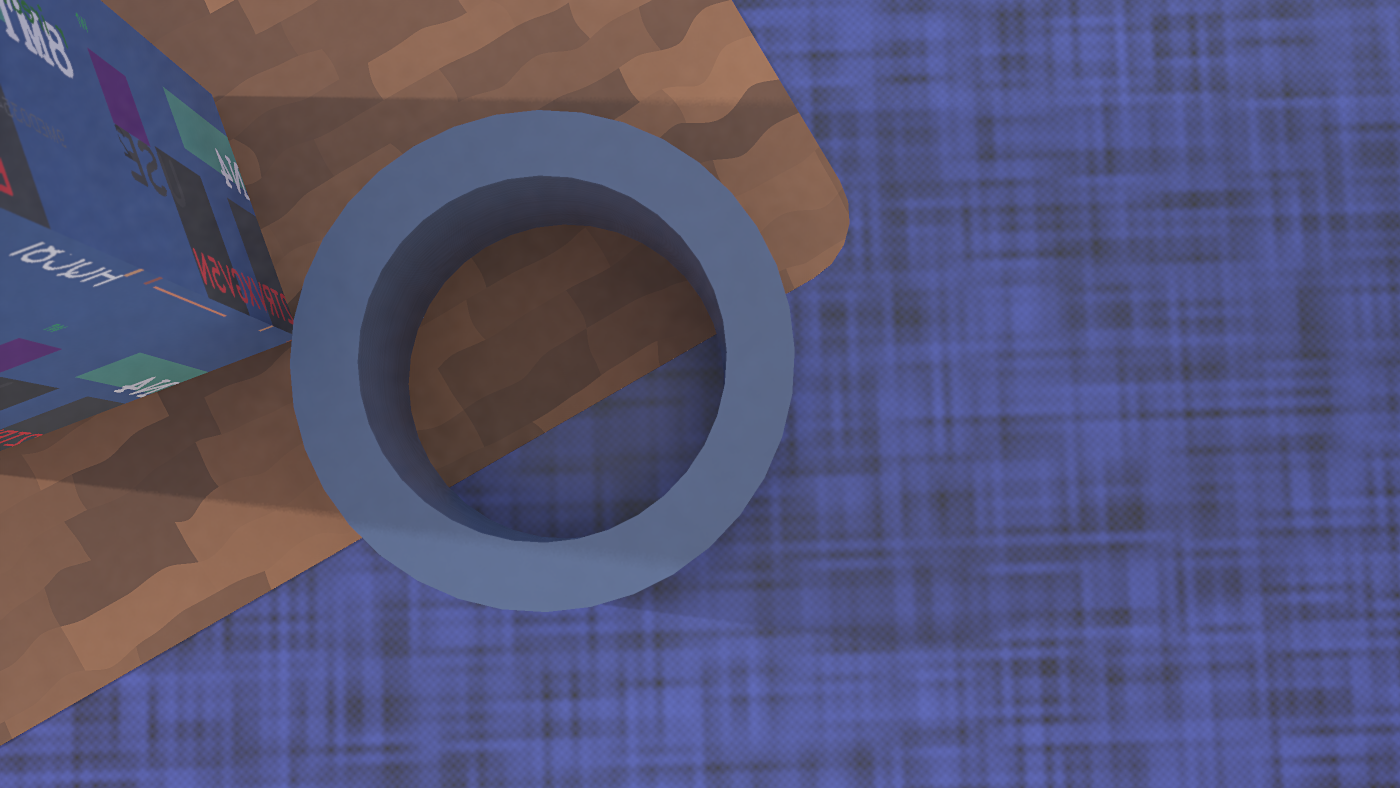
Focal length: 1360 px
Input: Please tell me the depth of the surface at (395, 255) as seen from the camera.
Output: 28.4 centimetres
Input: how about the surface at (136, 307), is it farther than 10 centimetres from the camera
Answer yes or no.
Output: Yes
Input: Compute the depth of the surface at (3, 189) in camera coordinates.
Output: 19.3 centimetres
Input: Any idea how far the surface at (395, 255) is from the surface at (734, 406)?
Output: 7.8 centimetres
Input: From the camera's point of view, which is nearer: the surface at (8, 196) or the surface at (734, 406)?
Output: The surface at (8, 196)
